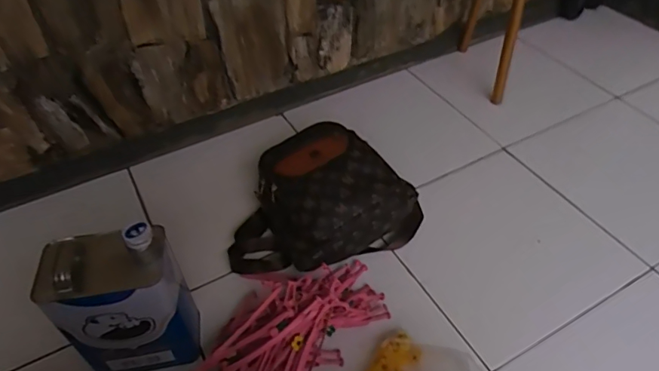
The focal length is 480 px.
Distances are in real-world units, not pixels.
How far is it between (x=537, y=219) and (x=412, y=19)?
0.613m

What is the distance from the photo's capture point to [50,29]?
85.9 centimetres

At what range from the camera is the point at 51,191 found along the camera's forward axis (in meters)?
1.026

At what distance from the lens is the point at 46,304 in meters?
0.614

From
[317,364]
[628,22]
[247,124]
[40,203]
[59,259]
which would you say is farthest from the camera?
[628,22]

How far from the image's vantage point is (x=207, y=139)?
1139 millimetres

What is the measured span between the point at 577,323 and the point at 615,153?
524 millimetres

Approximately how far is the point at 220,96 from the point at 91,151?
29.9 centimetres

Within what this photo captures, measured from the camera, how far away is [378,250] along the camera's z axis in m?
0.925

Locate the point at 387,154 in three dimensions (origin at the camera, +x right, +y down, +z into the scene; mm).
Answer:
(153, -81, 1288)

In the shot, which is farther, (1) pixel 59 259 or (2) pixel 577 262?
(2) pixel 577 262

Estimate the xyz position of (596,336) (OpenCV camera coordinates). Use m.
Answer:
(0.461, 0.261, 0.837)

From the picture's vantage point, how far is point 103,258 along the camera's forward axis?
67.7cm

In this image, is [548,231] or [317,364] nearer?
[317,364]

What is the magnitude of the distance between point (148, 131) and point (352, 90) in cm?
51.2

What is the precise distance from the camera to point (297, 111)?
4.024 ft

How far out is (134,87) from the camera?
1011 mm

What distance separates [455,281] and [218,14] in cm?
72.0

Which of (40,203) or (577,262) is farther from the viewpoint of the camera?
(40,203)

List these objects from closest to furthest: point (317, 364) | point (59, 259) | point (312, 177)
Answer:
point (59, 259), point (317, 364), point (312, 177)

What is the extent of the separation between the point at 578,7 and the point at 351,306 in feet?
3.947

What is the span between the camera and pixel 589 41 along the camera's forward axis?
1398 millimetres

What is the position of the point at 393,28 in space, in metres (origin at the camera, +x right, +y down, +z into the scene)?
(0.162, -0.401, 1.236)
